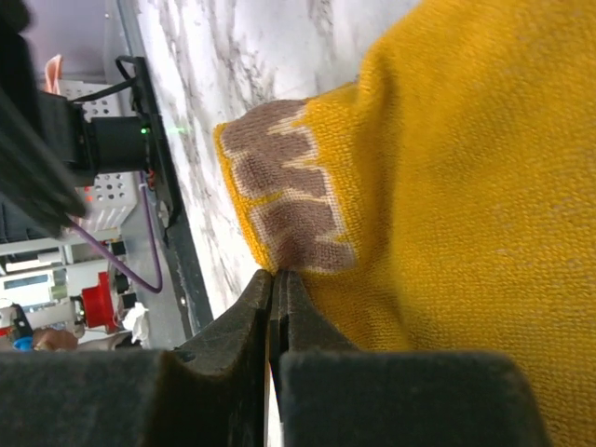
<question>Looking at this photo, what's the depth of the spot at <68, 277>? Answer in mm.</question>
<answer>2226 millimeters.</answer>
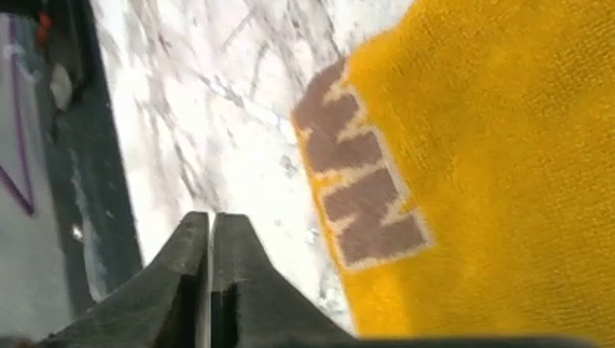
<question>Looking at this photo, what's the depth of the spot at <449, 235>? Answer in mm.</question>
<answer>184 millimeters.</answer>
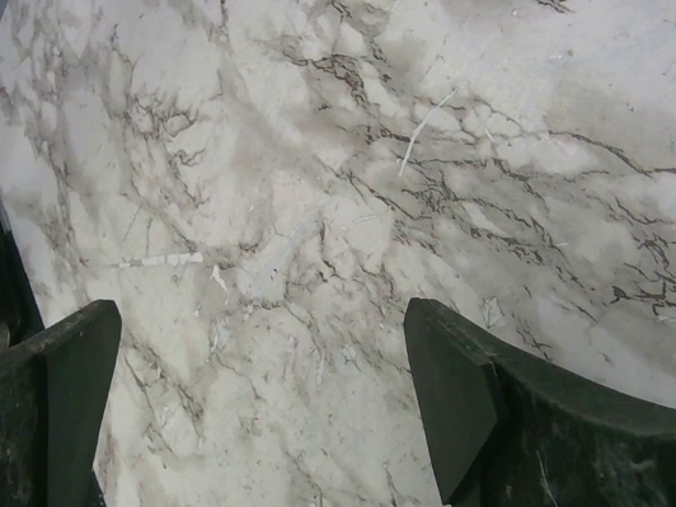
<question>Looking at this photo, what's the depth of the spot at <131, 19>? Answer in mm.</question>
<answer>400 millimeters.</answer>
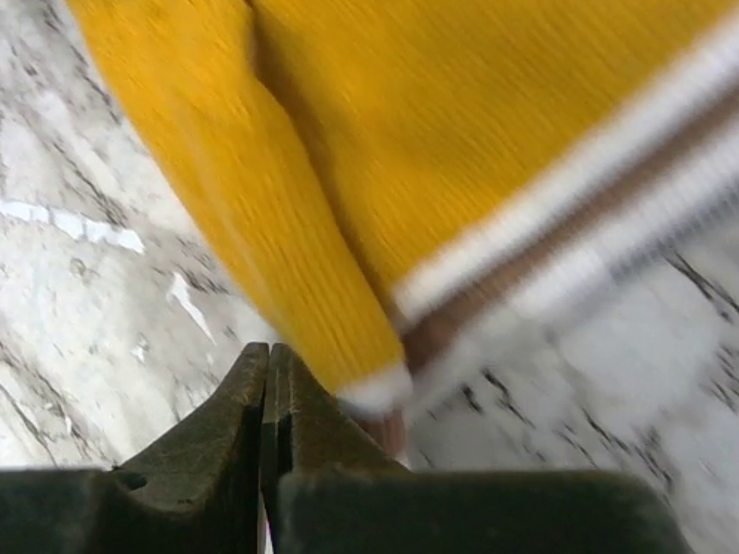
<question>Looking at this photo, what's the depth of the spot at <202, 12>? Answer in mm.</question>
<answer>117 millimeters.</answer>
